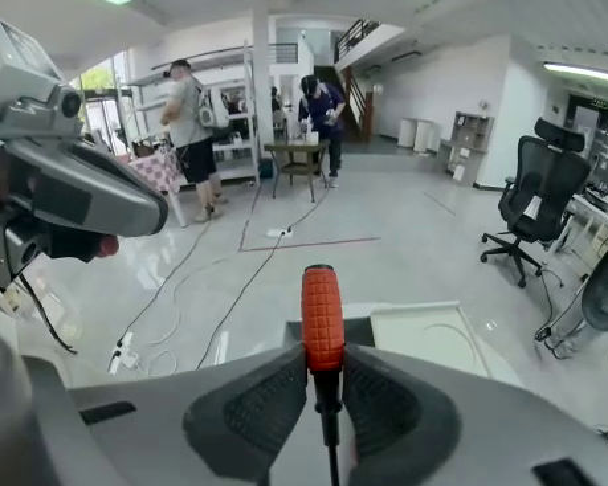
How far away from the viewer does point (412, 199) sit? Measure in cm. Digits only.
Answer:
227
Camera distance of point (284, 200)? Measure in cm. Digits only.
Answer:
234
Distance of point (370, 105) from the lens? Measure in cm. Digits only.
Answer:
394
